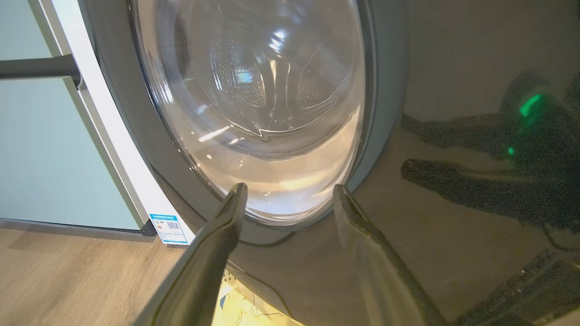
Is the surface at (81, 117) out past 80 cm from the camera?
No.

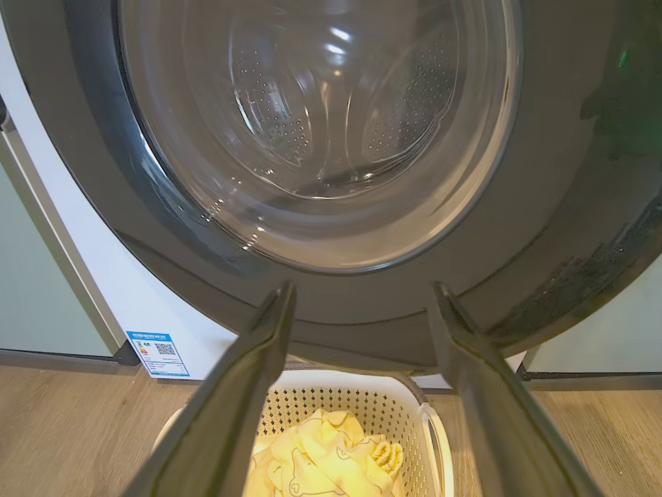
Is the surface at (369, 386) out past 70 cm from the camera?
No.

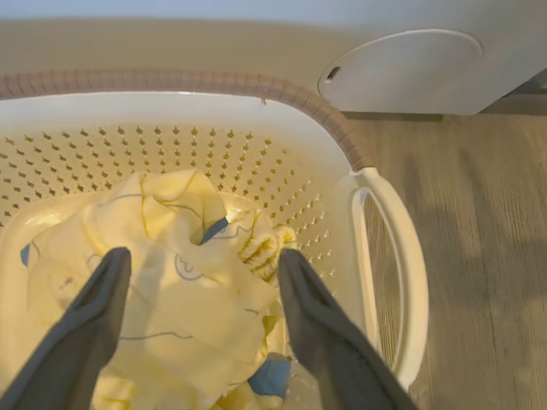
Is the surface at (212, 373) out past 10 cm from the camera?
Yes.

